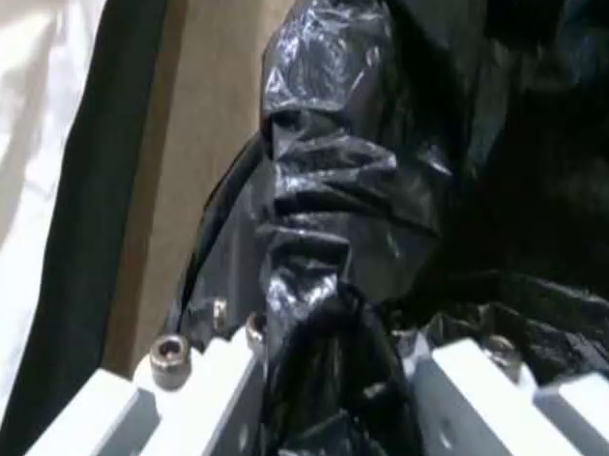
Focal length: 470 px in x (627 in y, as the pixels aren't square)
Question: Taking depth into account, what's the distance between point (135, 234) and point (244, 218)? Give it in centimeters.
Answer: approx 60.8 cm

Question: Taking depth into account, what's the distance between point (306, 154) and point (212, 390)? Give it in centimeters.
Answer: approx 5.1 cm

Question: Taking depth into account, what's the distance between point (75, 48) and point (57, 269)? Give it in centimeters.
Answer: approx 12.2 cm

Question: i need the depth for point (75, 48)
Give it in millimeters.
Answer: Roughly 315 mm.

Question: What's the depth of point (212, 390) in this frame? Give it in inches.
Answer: 3.2 in or so.

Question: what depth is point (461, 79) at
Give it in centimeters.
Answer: Maybe 13.8 cm.

